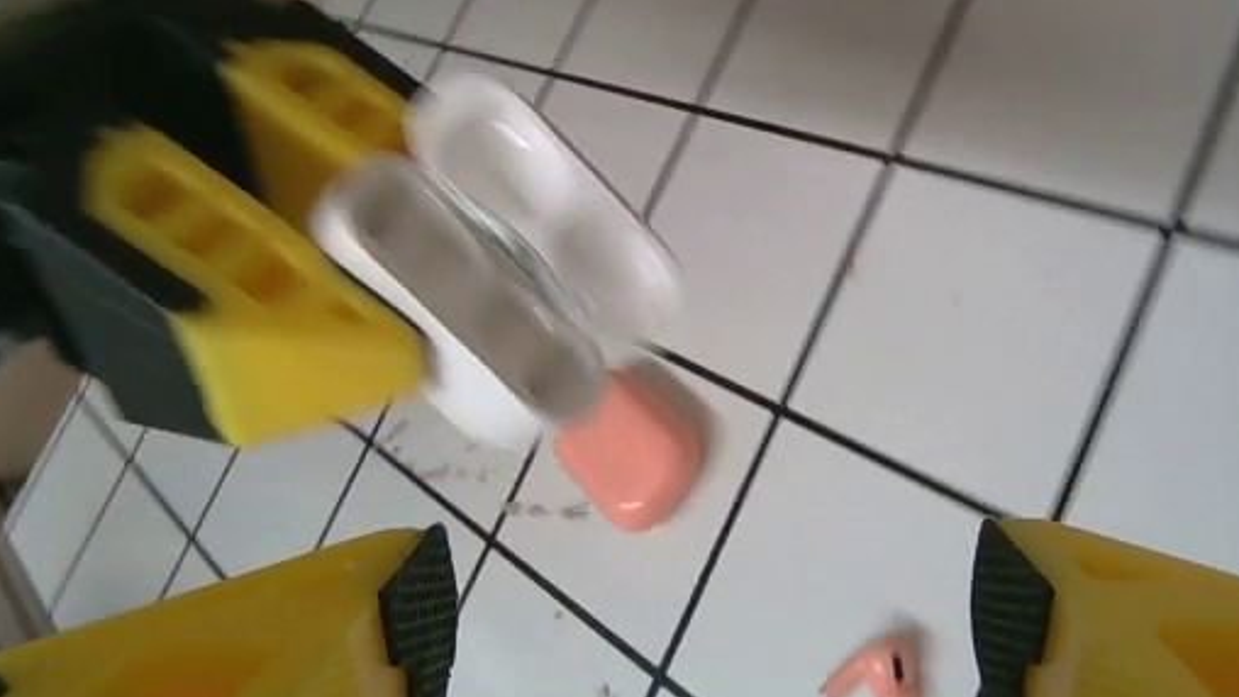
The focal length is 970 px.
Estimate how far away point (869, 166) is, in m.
0.36
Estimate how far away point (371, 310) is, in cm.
16.2
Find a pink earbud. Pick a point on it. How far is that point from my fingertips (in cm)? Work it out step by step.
Where the fingertips would meet: pixel (710, 574), depth ≈ 9.3 cm
Pink earbud: pixel (881, 666), depth ≈ 28.0 cm
Ahead = object depth - fingertip depth = 28.0 - 9.3 = 18.7 cm
Right of the fingertips ≈ 5.4 cm
Down from the fingertips ≈ 9.6 cm
Straight-line distance = √(ahead² + right² + down²) = √(18.7² + 5.4² + 9.6²) = 21.7 cm
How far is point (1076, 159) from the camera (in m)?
0.32
